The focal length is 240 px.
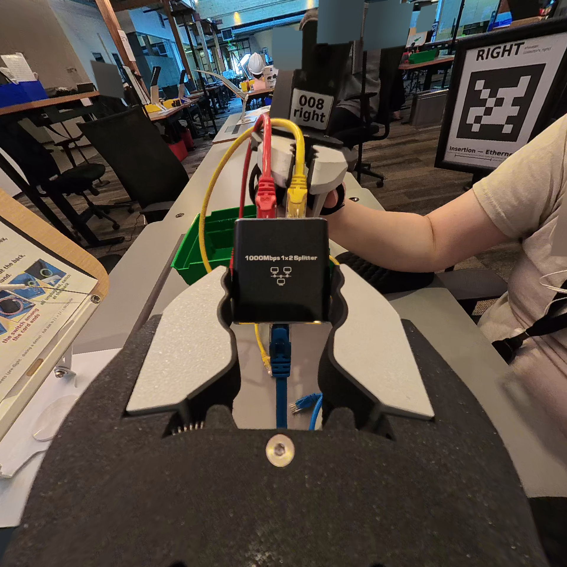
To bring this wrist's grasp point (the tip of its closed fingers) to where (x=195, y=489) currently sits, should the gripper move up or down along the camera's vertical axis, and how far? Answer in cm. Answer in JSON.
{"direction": "down", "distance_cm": 4.6}

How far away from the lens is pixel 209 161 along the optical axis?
142.7 cm

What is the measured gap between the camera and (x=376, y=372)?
70mm

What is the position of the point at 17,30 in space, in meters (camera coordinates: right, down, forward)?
(-5.583, -5.322, 4.999)

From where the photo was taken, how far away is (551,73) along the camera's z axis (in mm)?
510

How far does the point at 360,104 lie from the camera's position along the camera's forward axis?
176.2 centimetres

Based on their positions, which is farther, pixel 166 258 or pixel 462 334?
pixel 166 258

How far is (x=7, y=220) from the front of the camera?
0.289 metres

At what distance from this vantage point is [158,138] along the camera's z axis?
1449 mm

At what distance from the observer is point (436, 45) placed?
162.77 inches

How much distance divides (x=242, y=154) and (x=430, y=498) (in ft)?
5.344

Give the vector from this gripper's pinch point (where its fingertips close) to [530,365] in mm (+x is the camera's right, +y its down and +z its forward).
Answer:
(352, 126, 195)

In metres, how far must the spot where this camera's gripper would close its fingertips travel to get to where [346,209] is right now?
0.247

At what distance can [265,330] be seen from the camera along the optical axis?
0.419m

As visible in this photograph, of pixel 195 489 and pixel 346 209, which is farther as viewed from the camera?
pixel 346 209

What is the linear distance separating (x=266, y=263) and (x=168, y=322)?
5.7 centimetres

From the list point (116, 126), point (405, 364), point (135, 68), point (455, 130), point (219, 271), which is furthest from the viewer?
point (135, 68)

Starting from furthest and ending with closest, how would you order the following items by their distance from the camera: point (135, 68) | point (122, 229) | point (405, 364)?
1. point (135, 68)
2. point (122, 229)
3. point (405, 364)

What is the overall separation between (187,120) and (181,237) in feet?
18.315

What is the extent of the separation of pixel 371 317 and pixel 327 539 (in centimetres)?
6.5

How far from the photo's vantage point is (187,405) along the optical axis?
62 millimetres

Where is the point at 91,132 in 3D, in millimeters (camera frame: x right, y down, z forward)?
(-899, -708, 1115)

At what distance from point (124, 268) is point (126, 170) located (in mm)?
883

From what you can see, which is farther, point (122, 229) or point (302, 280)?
point (122, 229)

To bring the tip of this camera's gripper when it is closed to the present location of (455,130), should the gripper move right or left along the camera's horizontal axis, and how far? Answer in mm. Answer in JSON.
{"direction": "right", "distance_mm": 511}

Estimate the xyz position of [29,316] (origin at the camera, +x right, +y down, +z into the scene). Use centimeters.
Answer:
(-28.6, 3.7, 26.8)

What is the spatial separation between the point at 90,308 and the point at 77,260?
84 mm
